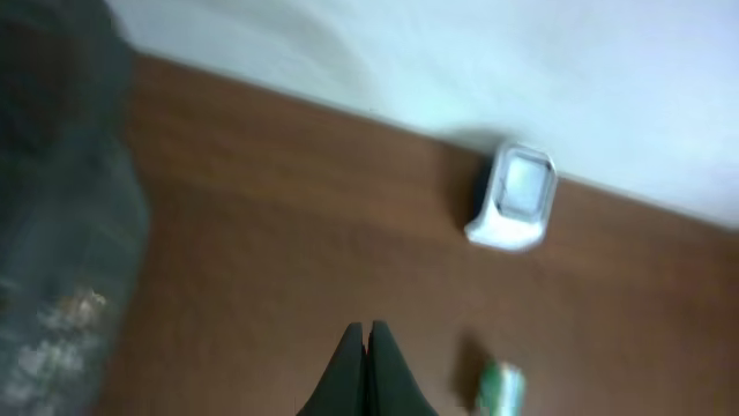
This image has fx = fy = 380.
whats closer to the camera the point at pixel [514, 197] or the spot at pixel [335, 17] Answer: The spot at pixel [335, 17].
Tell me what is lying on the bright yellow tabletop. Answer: The surface is brown rather than bright yellow, and a whitish object and a small green and white item are on it.
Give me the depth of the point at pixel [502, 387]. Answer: 45.8 centimetres.
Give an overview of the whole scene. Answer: The camera looks at a brown surface that meets a pale area along the top, with dark pointed gripper tips at the bottom edge. A whitish object sits near the pale area and a small green and white item is at the lower right. A greyish, translucent-looking shape fills the left side, and the whole image is out of focus.
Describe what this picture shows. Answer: A blurry view of a brown surface with a whitish object near a pale background, a small green and white item, a greyish translucent-looking shape on the left and a dark pointed gripper at the bottom.
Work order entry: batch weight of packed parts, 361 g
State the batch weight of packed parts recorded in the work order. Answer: The recorded batch weight is 361 g.
